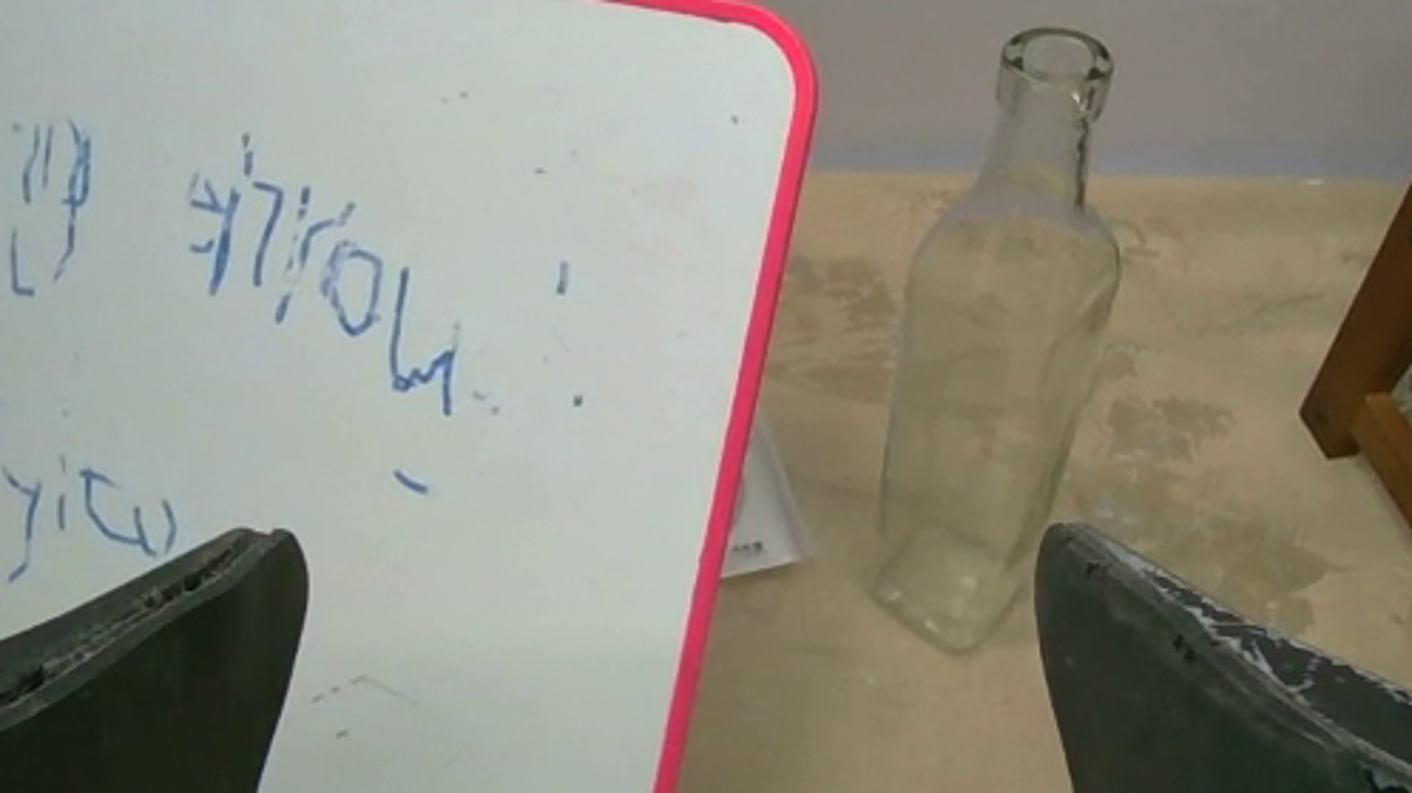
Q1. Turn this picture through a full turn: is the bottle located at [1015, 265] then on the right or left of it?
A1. right

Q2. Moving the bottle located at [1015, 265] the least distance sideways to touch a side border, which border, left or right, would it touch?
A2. right

